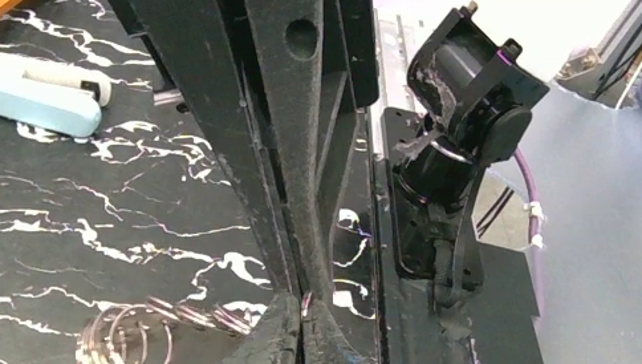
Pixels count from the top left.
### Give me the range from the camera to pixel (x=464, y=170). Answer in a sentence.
Seen from the camera, pixel (x=464, y=170) lies at a depth of 44.8 centimetres.

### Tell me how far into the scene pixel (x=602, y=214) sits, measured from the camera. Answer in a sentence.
The camera is separated from pixel (x=602, y=214) by 55.6 centimetres.

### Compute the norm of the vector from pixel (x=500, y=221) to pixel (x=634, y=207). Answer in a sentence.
The direct distance between pixel (x=500, y=221) and pixel (x=634, y=207) works out to 17.6 centimetres.

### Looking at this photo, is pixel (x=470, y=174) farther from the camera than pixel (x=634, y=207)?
no

